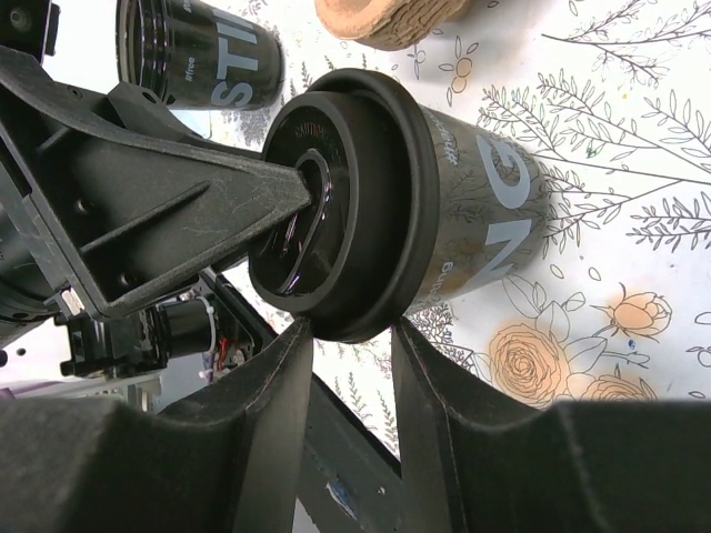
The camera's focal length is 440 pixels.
**Guess how far point [181, 228] is from the lens. Reply in plain English.**
The depth is 15.2 cm.

**depth from camera for point [483, 61]
Reply in plain English.**
About 20.5 cm.

**What's the depth of point [160, 366] in this frame? Reply in plain English.**
Point [160, 366] sits about 43.8 cm away.

**If you stretched a string from point [599, 197] straight to point [638, 312], how long would it be? Reply in plain English.**
Around 4.7 cm, point to point.

